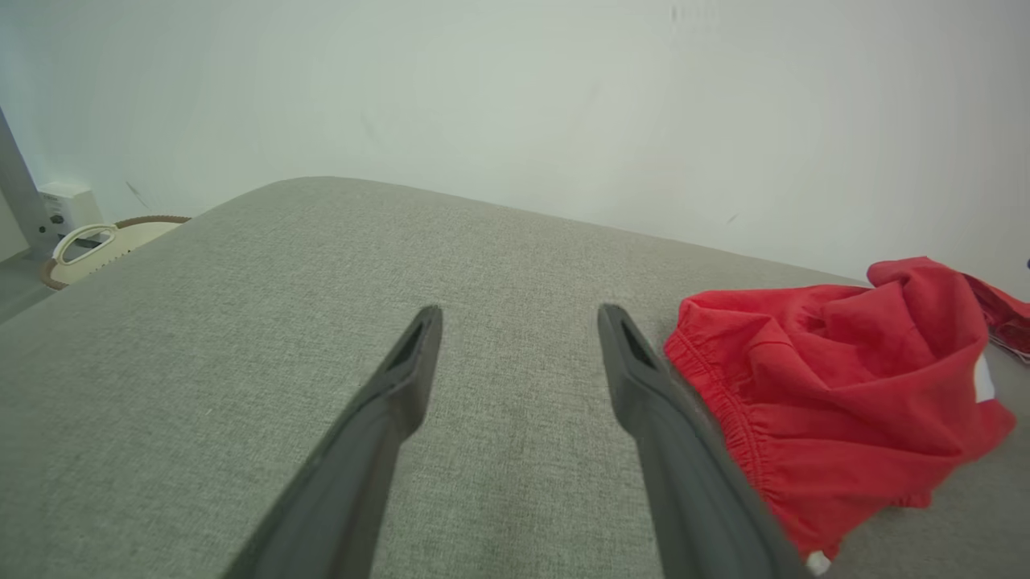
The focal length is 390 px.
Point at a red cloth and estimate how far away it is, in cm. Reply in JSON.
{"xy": [827, 367], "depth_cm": 20.4}
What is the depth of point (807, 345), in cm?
21.7
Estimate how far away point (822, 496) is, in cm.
14.8
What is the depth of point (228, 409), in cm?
18.1
